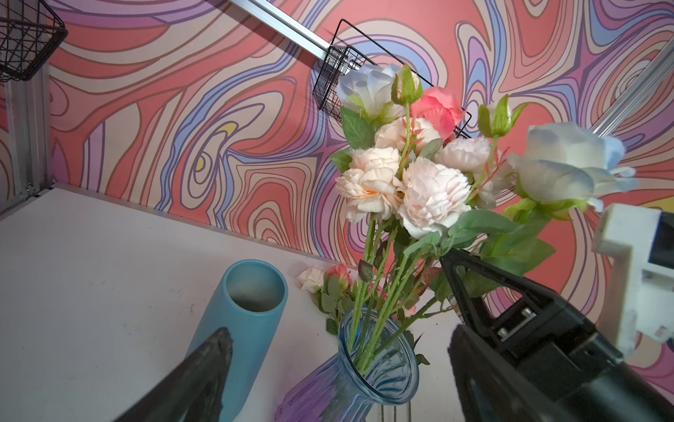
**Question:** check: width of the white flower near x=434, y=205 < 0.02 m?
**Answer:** no

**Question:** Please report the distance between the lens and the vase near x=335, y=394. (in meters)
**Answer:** 0.266 m

